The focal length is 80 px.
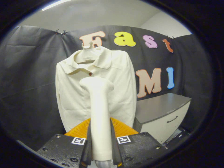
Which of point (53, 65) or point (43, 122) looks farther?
point (53, 65)

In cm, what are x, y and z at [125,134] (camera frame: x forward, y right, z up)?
(7.8, 2.0, -7.6)

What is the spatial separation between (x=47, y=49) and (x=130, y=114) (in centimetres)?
81.1

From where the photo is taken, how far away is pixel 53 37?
0.458 m

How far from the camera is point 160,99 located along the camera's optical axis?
54.7 centimetres

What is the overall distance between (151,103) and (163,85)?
16.97 inches

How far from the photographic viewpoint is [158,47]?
0.720 metres

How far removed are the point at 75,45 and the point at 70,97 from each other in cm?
62.6

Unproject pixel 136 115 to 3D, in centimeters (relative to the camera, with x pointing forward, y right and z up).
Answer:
(37.1, 13.8, -19.6)

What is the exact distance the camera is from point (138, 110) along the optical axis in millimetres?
426

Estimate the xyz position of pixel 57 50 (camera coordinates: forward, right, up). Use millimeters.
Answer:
(512, -484, 373)

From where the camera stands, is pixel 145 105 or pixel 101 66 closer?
pixel 101 66

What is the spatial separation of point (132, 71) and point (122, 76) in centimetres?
7.2

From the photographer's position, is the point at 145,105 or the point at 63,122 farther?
the point at 145,105

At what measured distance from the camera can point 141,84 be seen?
0.708m

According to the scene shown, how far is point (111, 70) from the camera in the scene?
1.074 ft

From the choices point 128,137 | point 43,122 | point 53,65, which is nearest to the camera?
point 128,137

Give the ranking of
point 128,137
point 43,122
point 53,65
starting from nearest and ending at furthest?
point 128,137 → point 43,122 → point 53,65

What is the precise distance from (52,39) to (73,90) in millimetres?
679

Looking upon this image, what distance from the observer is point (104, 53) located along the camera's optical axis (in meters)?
0.328

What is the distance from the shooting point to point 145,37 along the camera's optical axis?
27.31 inches

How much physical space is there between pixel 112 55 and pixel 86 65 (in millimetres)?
128

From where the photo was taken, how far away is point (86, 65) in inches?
12.49
